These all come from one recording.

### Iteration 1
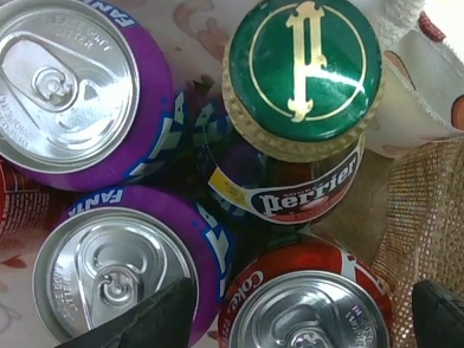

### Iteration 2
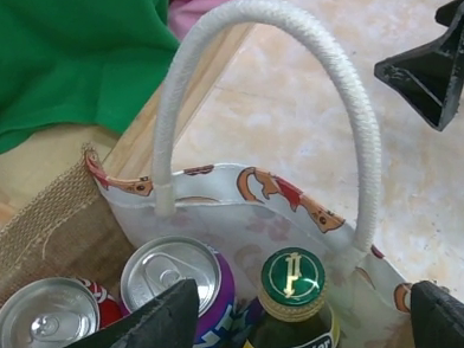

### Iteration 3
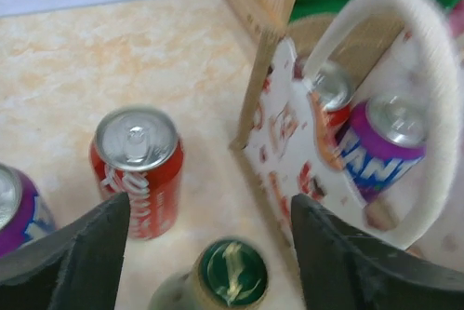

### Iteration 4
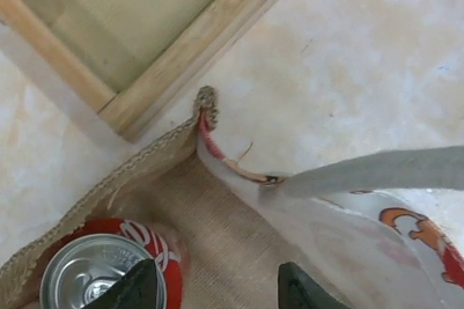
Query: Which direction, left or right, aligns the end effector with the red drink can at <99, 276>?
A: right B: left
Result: B
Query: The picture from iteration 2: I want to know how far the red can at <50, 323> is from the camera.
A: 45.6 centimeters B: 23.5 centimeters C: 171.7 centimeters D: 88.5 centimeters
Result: B
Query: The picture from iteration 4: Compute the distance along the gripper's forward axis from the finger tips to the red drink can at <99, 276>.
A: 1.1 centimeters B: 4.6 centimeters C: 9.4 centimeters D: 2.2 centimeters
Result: D
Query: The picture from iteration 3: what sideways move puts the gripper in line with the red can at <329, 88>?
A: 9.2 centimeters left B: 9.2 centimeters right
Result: B
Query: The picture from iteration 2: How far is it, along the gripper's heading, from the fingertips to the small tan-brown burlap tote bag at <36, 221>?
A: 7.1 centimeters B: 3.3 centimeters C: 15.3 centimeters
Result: A
